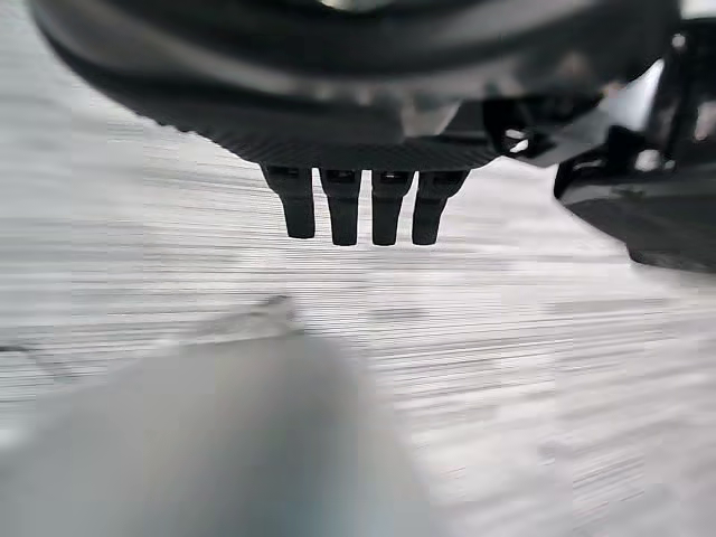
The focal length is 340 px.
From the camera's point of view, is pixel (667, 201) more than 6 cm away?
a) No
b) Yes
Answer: b)
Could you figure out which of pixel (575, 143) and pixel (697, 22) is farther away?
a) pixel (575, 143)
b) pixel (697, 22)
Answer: a)
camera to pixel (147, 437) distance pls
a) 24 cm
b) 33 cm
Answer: a)
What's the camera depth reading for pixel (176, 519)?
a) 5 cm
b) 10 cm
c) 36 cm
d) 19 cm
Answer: d)
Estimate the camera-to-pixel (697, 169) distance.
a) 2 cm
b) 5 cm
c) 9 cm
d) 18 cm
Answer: c)
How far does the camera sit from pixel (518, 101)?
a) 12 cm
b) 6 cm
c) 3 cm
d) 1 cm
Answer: b)
